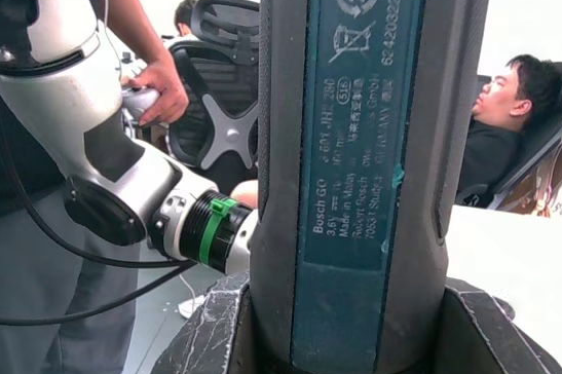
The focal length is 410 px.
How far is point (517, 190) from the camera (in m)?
1.20
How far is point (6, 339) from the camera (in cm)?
53.6
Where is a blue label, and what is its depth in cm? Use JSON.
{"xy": [363, 41], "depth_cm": 5.7}
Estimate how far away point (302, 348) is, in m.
0.07
